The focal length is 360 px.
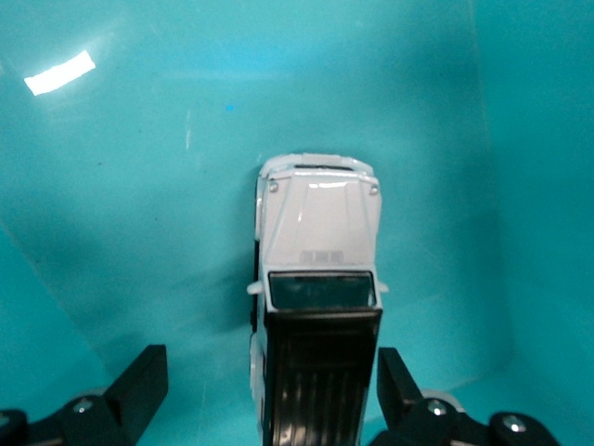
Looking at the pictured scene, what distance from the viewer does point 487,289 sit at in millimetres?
200

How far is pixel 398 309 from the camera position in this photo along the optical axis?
196mm

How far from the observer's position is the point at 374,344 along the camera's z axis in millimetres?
135

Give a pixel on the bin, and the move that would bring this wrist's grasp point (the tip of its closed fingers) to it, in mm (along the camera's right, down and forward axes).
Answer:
[111,186], offset (-69, -76, -13)

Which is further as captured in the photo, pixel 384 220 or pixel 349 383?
pixel 384 220

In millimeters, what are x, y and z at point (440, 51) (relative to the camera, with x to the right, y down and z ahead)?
(61, -74, 153)

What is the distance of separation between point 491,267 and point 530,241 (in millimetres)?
31

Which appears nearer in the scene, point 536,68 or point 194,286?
point 536,68

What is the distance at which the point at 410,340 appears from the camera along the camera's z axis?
20.5 cm

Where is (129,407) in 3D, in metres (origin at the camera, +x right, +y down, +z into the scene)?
(-0.056, 0.060, 0.117)

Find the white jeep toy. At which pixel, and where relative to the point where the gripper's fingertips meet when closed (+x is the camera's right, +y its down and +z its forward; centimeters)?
[318, 308], offset (1.8, -3.0, -3.4)

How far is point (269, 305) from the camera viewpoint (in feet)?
0.42

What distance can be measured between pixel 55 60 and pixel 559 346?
0.25 meters

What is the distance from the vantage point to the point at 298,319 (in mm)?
127

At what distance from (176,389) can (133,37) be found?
0.555ft

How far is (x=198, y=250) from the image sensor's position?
167 millimetres

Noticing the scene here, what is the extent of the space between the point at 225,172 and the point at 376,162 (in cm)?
6.9

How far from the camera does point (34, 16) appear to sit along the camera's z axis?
127mm

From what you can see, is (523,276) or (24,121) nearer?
(24,121)
